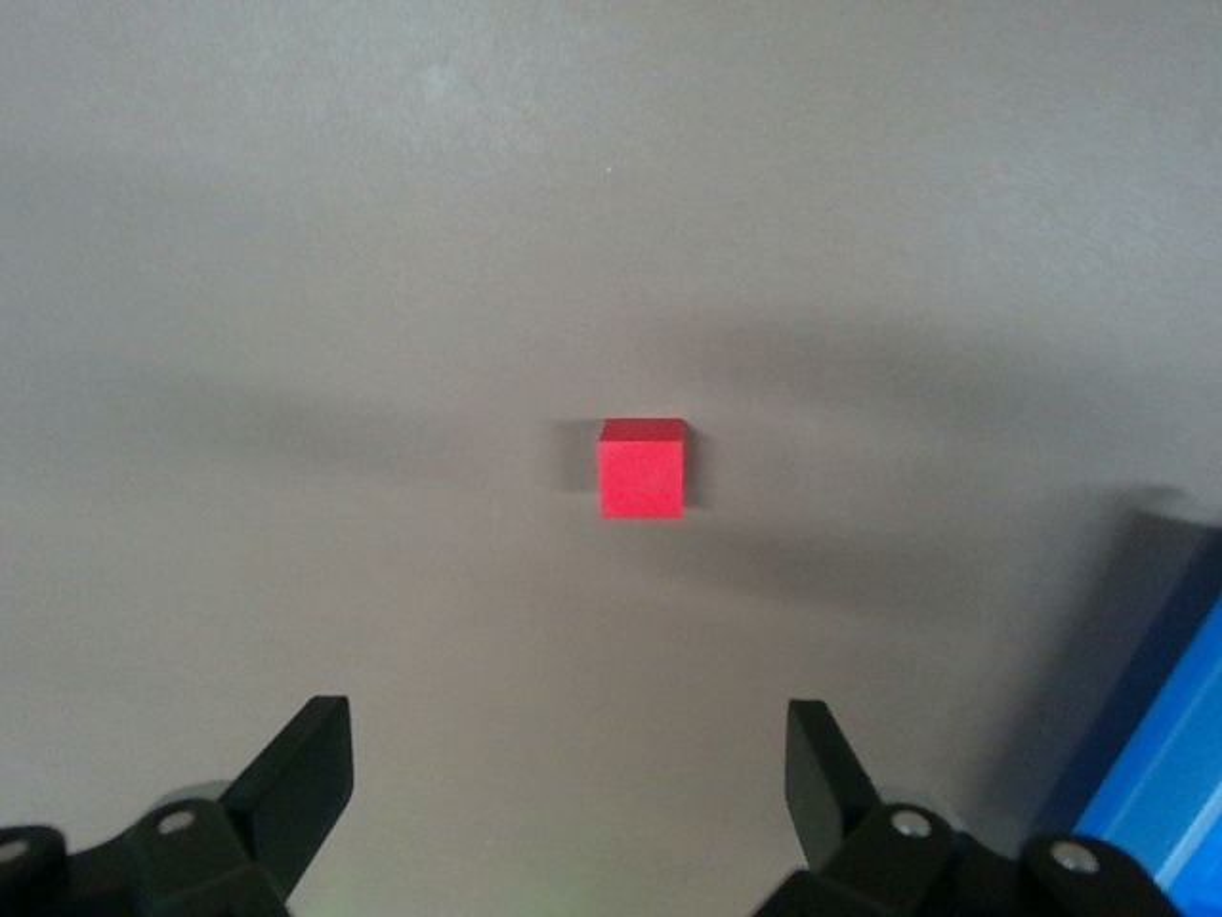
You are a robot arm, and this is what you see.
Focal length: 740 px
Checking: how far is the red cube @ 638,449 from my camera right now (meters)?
0.304 m
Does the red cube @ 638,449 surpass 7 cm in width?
No
